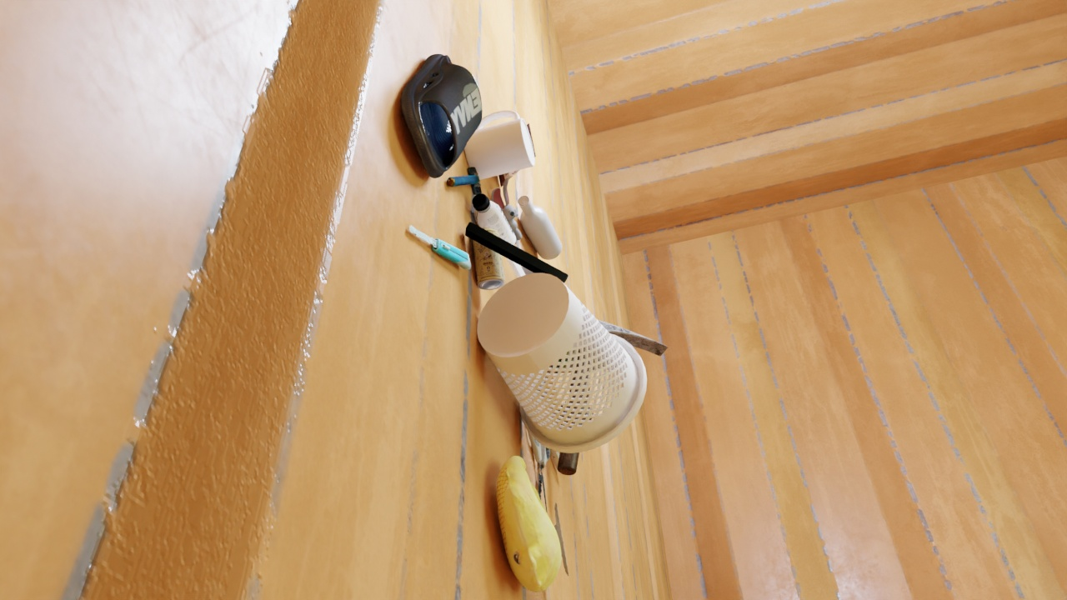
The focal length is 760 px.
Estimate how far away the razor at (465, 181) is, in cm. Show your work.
Edges: (445, 181), (479, 181)
Actual size across the view ≈ 4.8 cm
Size in pixels = 479 - 445 = 34 px
Depth = focal length * actual size / size in pixels = 760 * 4.8 / 34 = 107.3 cm
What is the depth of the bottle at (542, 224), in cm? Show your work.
Edges: (521, 196), (554, 258)
Actual size across the view ≈ 13.5 cm
Size in pixels = sqrt((554 - 521)^2 + (258 - 196)^2) = 70 px
Depth = focal length * actual size / size in pixels = 760 * 13.5 / 70 = 146.6 cm
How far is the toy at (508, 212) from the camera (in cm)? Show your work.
Edges: (504, 174), (518, 242)
Actual size across the view ≈ 11.5 cm
Size in pixels = sqrt((518 - 504)^2 + (242 - 174)^2) = 69 px
Depth = focal length * actual size / size in pixels = 760 * 11.5 / 69 = 126.7 cm
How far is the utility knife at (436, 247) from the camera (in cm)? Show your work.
Edges: (407, 231), (471, 263)
Actual size across the view ≈ 8.4 cm
Size in pixels = sqrt((471 - 407)^2 + (263 - 231)^2) = 72 px
Depth = focal length * actual size / size in pixels = 760 * 8.4 / 72 = 88.7 cm
